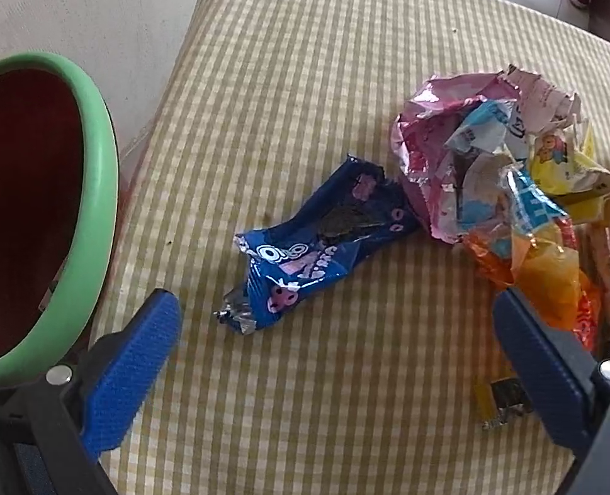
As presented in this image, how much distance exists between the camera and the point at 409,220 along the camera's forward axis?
22.0cm

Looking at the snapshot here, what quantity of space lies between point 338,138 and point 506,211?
0.117 meters

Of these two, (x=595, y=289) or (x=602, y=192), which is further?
(x=595, y=289)

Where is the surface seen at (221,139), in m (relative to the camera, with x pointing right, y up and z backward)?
(-0.055, 0.068, -0.240)

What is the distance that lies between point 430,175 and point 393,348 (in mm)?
103

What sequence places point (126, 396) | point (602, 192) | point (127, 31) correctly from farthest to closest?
point (127, 31) > point (602, 192) > point (126, 396)

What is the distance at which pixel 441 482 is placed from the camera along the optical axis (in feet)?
0.620

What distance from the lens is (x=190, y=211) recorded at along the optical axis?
0.740ft

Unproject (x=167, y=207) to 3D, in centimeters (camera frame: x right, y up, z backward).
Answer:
(-8.3, 2.2, -22.4)

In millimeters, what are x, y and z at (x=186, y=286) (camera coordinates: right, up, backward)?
(-67, -23, -213)

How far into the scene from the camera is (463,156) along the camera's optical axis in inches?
8.56

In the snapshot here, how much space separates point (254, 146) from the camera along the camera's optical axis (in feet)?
0.786

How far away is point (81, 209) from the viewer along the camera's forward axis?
0.185 metres

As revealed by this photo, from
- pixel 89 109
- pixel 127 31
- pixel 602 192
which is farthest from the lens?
pixel 127 31

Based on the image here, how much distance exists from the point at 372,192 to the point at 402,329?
0.082 metres

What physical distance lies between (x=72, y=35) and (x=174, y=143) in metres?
0.305

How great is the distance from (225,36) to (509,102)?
0.212 metres

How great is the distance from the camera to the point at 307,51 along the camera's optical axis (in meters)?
0.263

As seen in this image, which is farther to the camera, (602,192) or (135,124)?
(135,124)

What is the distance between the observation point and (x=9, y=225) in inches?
13.51

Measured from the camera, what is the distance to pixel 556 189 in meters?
0.204

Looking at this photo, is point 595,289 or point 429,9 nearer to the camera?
point 595,289

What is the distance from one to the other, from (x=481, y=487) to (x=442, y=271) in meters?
0.144
